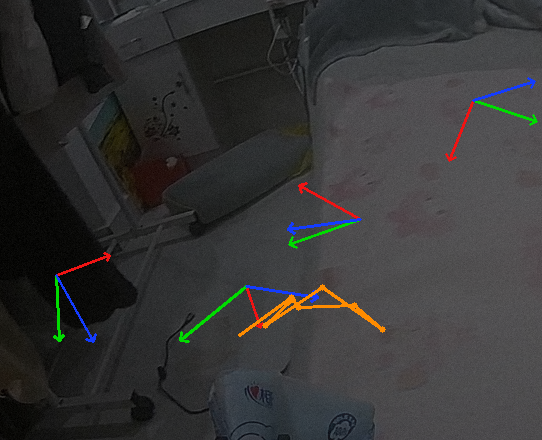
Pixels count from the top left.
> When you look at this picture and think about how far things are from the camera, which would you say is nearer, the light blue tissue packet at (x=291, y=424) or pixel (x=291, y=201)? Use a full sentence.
Between the light blue tissue packet at (x=291, y=424) and pixel (x=291, y=201), the one closer to the camera is the light blue tissue packet at (x=291, y=424).
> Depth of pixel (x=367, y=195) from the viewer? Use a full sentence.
The depth of pixel (x=367, y=195) is 376 mm.
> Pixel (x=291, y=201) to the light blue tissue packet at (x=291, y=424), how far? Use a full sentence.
The actual distance between pixel (x=291, y=201) and the light blue tissue packet at (x=291, y=424) is close to 1235 mm.
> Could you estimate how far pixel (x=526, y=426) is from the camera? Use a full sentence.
From where the picture was taken, pixel (x=526, y=426) is about 157 mm away.
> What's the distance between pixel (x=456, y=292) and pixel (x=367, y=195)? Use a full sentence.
The straight-line distance between pixel (x=456, y=292) and pixel (x=367, y=195) is 147 mm.
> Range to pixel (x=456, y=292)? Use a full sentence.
Pixel (x=456, y=292) is at a depth of 244 mm.
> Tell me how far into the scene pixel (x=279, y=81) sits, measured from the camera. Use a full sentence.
In camera coordinates, pixel (x=279, y=81) has a depth of 1789 mm.
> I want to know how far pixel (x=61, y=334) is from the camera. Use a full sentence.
From where the picture was taken, pixel (x=61, y=334) is about 1003 mm away.
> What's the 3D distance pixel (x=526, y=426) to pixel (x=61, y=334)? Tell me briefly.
Straight-line distance, pixel (x=526, y=426) to pixel (x=61, y=334): 1065 mm.
